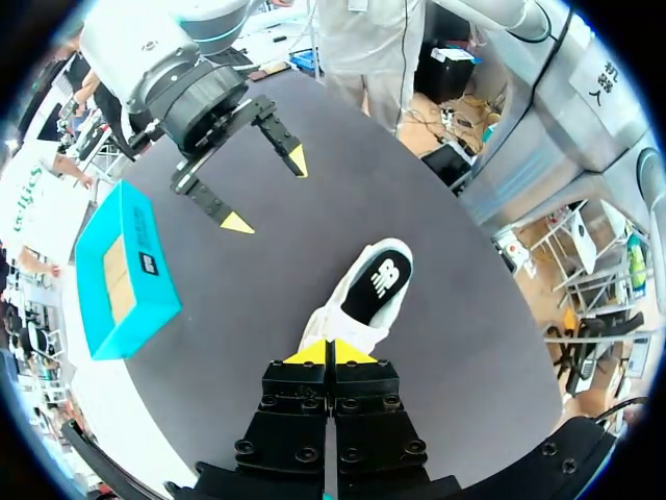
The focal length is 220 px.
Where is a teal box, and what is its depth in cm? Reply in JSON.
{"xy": [147, 283], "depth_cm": 31.9}
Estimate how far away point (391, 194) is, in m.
0.443
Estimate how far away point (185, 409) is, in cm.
33.3
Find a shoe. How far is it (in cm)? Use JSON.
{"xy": [361, 309], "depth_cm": 34.0}
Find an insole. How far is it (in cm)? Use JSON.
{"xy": [387, 275], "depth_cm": 30.5}
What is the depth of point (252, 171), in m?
0.478
